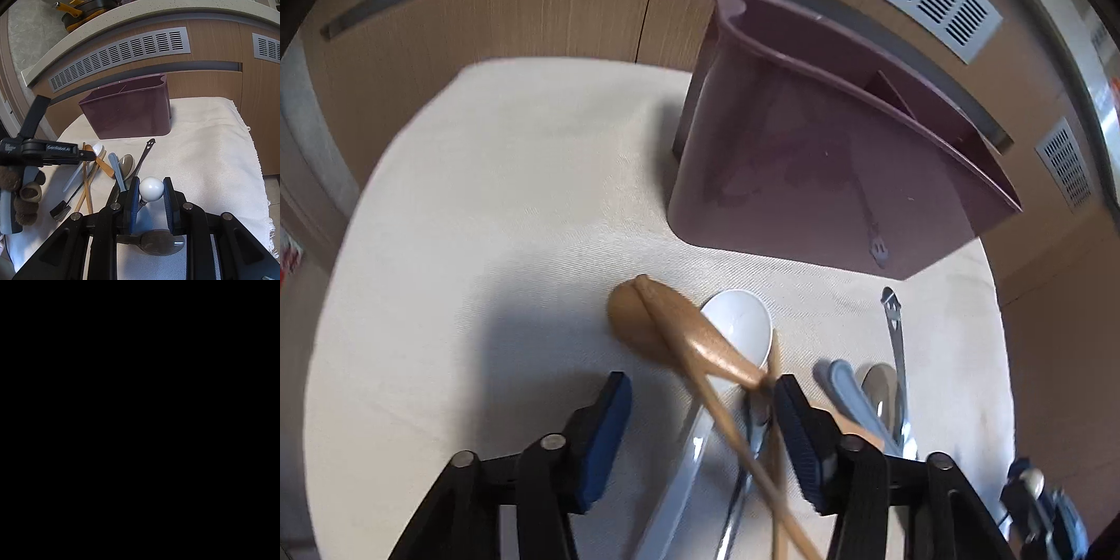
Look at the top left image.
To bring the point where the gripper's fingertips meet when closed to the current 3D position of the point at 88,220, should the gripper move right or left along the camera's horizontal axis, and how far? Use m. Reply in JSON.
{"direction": "left", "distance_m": 0.044}

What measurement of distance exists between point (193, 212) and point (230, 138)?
0.187 meters

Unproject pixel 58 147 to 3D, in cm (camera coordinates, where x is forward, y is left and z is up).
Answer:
(15.5, 11.1, -0.8)

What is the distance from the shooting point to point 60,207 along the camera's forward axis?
186mm

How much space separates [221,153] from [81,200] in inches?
9.55

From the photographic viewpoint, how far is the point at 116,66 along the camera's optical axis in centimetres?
37.3

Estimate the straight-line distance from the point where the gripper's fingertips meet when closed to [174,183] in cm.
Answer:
6.3

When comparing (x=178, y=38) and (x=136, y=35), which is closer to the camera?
(x=178, y=38)

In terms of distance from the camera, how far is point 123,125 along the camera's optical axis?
27.1 cm

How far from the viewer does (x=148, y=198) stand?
9.8 cm

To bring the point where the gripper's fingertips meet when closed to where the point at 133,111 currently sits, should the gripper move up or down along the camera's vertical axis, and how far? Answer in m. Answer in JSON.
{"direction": "up", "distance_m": 0.095}

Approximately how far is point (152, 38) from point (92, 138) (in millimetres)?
321

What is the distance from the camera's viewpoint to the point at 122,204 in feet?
0.264

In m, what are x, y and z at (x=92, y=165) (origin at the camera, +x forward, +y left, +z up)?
(0.255, 0.097, -0.051)

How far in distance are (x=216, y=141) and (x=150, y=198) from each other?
6.60 inches

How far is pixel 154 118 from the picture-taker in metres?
0.243

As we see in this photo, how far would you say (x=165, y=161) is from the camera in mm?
213

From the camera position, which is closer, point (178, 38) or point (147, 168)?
point (147, 168)

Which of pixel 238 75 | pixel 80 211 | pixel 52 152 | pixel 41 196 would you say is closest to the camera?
pixel 52 152

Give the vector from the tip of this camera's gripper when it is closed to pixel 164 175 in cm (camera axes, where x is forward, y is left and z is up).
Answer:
(6.5, -2.5, -1.1)

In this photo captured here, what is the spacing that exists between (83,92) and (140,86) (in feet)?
1.023

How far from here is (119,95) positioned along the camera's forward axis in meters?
0.224

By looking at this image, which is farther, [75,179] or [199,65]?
[199,65]

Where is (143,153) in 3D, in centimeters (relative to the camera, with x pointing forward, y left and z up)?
(24.1, -0.6, -2.5)

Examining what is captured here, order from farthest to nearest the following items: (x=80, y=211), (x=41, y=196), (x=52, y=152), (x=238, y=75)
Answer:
1. (x=238, y=75)
2. (x=41, y=196)
3. (x=80, y=211)
4. (x=52, y=152)

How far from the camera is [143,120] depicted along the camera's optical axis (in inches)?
9.92

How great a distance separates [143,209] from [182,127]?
18.2 centimetres
